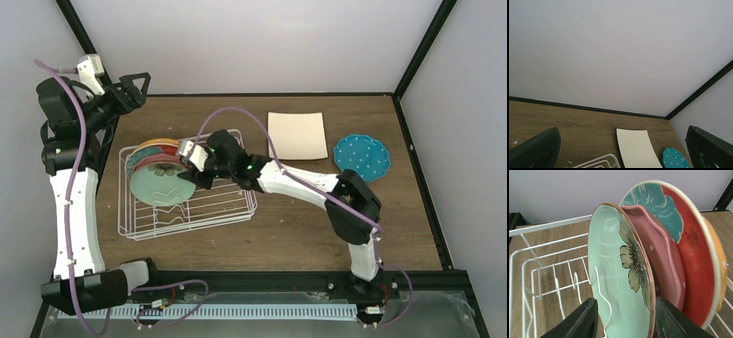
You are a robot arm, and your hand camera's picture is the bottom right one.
<question>Does reaching the red-and-teal floral plate at (692, 238) mean moving the hand left or right?</question>
<answer>Right</answer>
<question>left/right distance from the fingertips to the pink plate at (666, 261)
Measure in m.</question>
<answer>0.038 meters right</answer>
<question>lateral offset of the mint green flower plate at (621, 276) from the end effector's fingertips. Measure in m.</question>
<answer>0.007 meters left</answer>
<question>How far in the gripper's pointing direction does the mint green flower plate at (621, 276) lie beyond the fingertips in m?</question>
<answer>0.090 meters</answer>
<question>What distance along the pointing axis separates the jaws from the red-and-teal floral plate at (692, 238) in m?</question>
<answer>0.063 meters</answer>
<question>What is the depth gap between the gripper fingertips and the pink plate at (666, 261), along the approach direction only in m?</question>
<answer>0.051 meters</answer>
<question>In the gripper's frame, what's the up/down move from the current aim to the pink plate at (666, 261) in m?</question>
<answer>0.006 meters up</answer>
<question>Based on the hand-eye camera, up or down to aim at the red-and-teal floral plate at (692, 238)?</question>
<answer>Up</answer>
